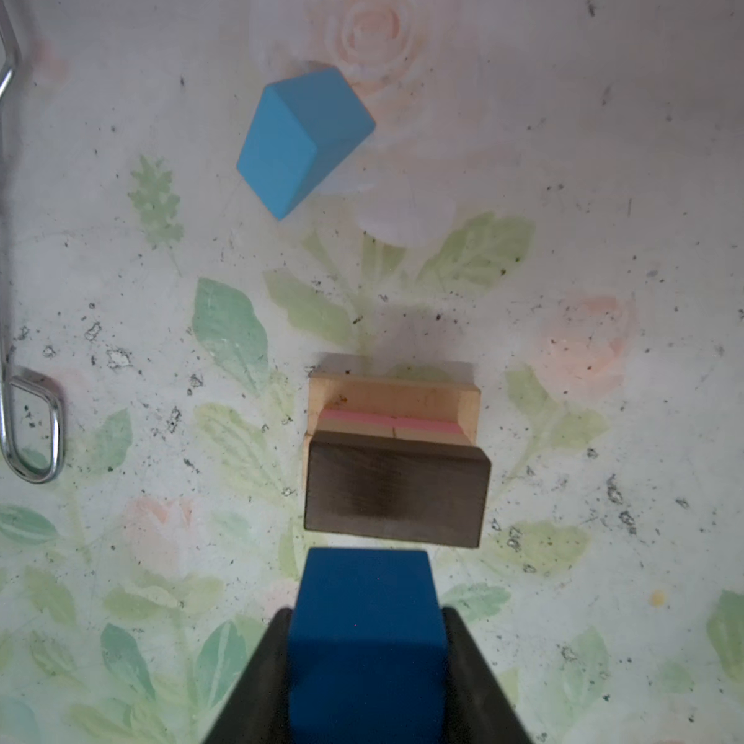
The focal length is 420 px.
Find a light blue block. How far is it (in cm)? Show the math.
Position in the image: (303, 142)
Edge pixels: (246, 181), (347, 82)
Apparent size = sqrt((347 - 246)**2 + (181 - 82)**2) = 141 px
Actual size ~ 5.5 cm
Depth = focal length * actual size / apparent size = 420 * 5.5 / 141 = 16.4 cm
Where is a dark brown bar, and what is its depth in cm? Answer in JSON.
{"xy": [393, 498], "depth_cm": 13.7}
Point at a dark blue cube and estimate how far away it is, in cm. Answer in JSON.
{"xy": [364, 611], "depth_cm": 8.5}
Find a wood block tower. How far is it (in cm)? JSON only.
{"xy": [393, 411], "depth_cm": 18.2}
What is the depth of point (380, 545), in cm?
20.9
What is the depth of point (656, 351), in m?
0.188
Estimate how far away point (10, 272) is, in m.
0.191
